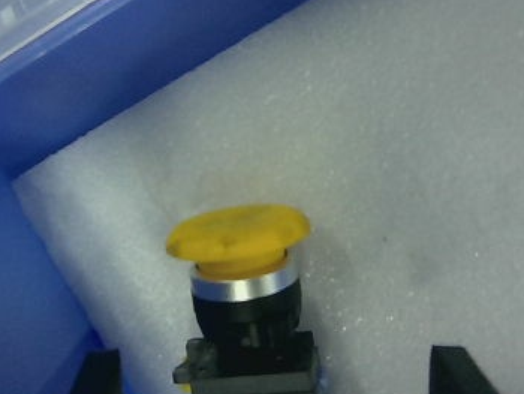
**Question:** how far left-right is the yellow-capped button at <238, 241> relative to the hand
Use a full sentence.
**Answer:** The lateral move that lines the hand up with the yellow-capped button at <238, 241> is 0.3 inches to the left.

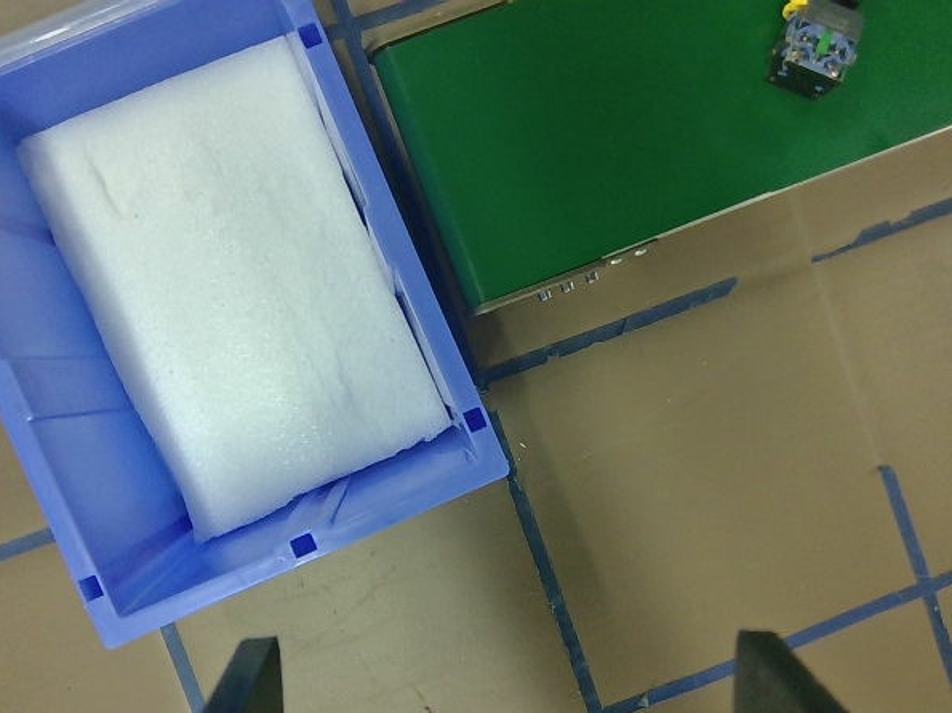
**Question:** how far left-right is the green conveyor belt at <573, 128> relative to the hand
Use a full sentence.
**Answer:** The lateral move that lines the hand up with the green conveyor belt at <573, 128> is 2.3 inches to the right.

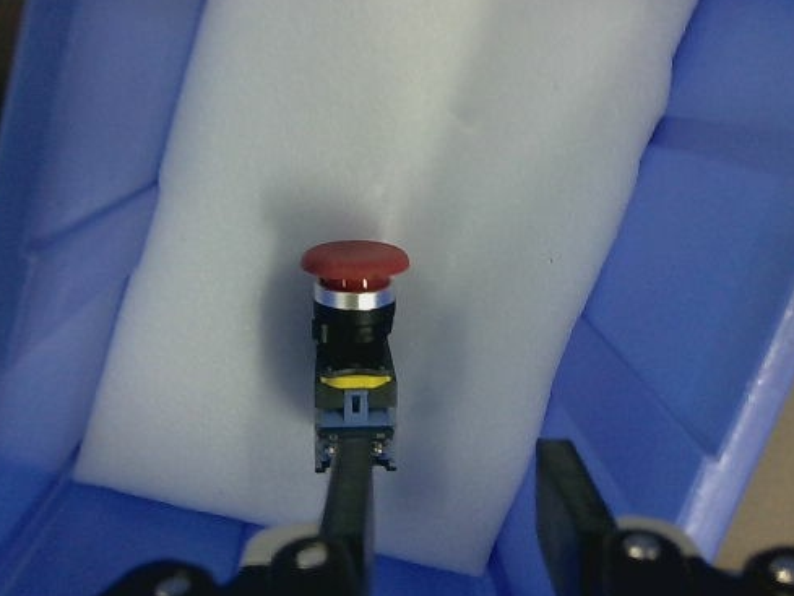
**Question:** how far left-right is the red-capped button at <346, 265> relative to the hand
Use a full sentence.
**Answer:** The lateral move that lines the hand up with the red-capped button at <346, 265> is 1.2 inches to the left.

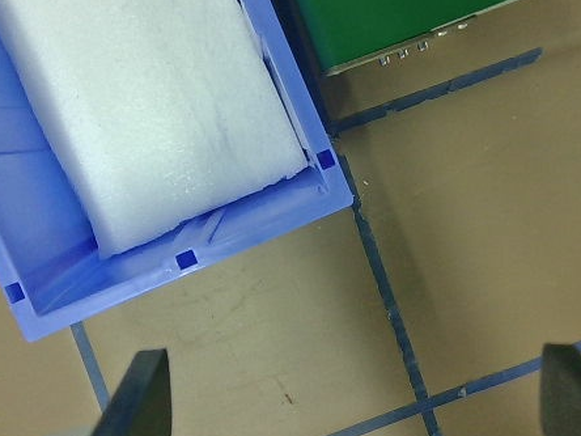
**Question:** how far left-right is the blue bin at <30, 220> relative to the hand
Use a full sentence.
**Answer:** The lateral move that lines the hand up with the blue bin at <30, 220> is 7.1 inches to the left.

